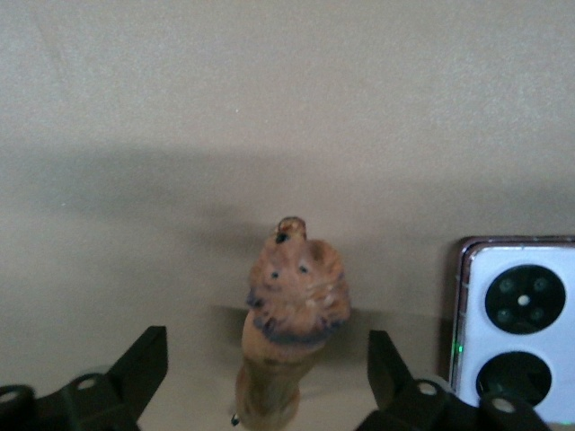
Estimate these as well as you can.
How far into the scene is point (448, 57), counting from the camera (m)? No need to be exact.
0.14
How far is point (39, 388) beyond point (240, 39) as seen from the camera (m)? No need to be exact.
0.05
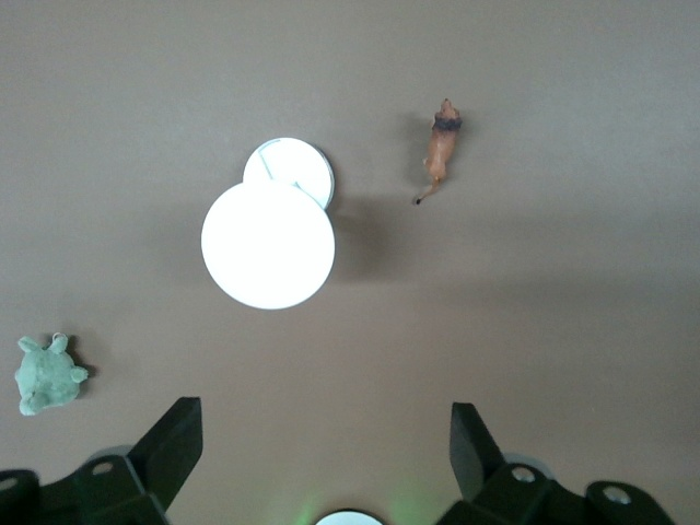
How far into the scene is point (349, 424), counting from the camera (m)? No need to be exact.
0.67
